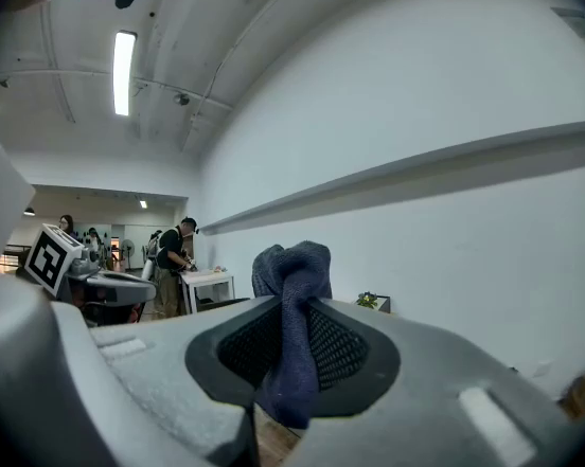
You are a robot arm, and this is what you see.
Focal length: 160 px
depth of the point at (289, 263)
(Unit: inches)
It's roughly 4.1 in from the lens.
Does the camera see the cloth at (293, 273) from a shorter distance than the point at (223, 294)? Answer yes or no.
yes
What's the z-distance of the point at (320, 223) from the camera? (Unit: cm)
About 107.0 cm from the camera.
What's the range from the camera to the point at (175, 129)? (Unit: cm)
Roughly 219.3 cm from the viewpoint.
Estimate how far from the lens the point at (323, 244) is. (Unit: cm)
Close to 105.9 cm.
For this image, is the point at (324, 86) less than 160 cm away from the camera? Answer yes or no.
yes
